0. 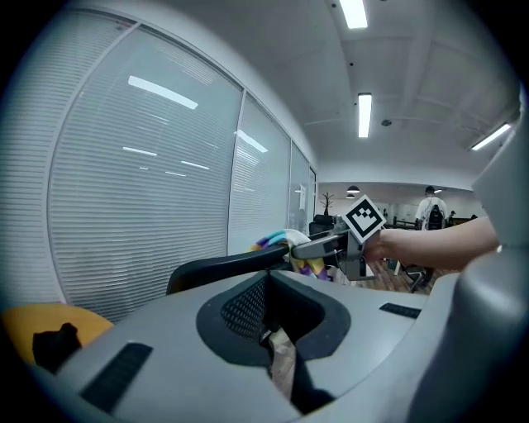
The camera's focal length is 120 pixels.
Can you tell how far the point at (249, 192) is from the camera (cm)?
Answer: About 110.5 centimeters from the camera.
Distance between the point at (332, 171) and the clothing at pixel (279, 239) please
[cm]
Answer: Best guess: 371.6 centimeters.
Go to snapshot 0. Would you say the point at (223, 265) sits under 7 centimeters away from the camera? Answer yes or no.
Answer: no
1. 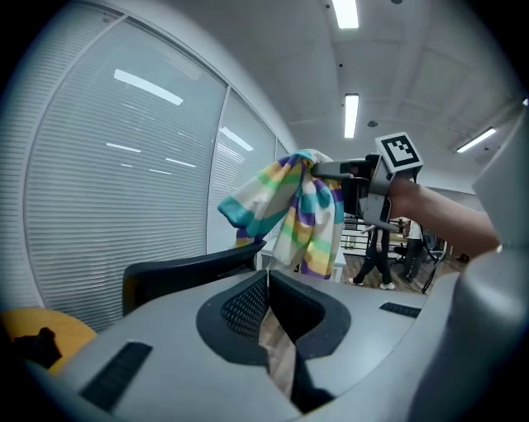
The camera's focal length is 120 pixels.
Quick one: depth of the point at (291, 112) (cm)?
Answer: The depth is 229.5 centimeters.
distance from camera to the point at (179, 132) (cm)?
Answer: Maybe 59.6 centimeters.
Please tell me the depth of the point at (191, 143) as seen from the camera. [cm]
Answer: It's 68.3 centimeters away.
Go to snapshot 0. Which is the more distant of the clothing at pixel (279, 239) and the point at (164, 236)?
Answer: The point at (164, 236) is the more distant one.
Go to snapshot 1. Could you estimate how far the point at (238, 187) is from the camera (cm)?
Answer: Somewhere near 113.1 centimeters.
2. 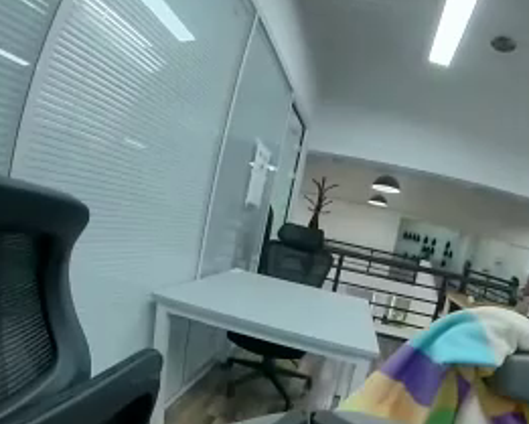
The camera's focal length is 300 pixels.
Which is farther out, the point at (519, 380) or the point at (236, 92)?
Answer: The point at (236, 92).
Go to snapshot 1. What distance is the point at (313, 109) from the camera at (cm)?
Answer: 224.0 centimeters or so.
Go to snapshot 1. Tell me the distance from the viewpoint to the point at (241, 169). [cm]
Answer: Close to 113.9 centimeters.
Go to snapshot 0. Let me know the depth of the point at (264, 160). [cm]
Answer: The point at (264, 160) sits about 123.8 centimeters away.
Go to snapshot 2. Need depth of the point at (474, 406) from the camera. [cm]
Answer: Close to 12.5 centimeters.
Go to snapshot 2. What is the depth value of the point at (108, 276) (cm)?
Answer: 104.1 centimeters from the camera.
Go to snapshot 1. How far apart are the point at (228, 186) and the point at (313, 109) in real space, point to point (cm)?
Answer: Approximately 275.5 centimeters.
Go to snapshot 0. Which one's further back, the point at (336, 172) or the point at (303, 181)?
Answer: That's the point at (336, 172).
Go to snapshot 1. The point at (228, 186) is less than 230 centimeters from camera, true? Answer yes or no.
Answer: yes
